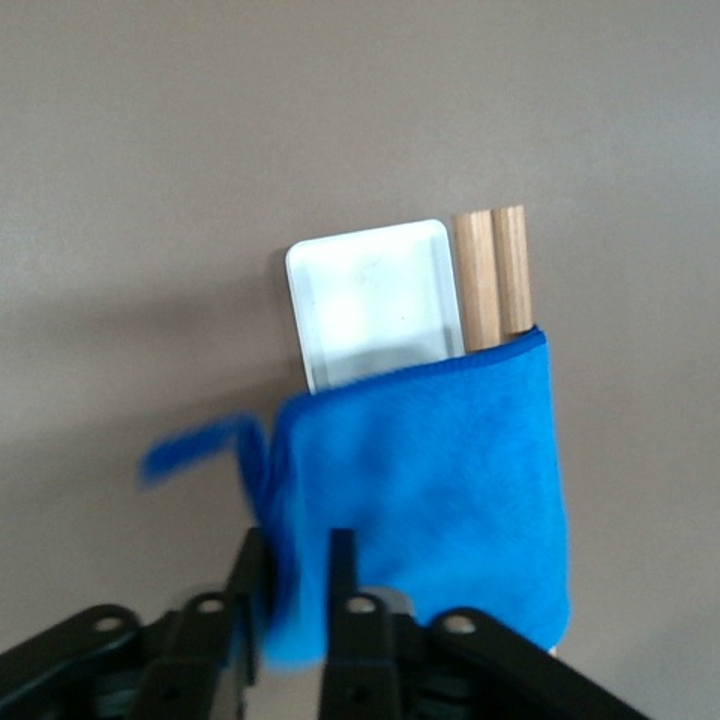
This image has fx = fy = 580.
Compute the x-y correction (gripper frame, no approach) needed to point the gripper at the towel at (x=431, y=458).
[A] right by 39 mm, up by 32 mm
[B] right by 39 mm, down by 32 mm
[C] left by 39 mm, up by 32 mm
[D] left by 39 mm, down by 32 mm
A
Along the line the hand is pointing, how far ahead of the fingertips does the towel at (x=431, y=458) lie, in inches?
0.7 in
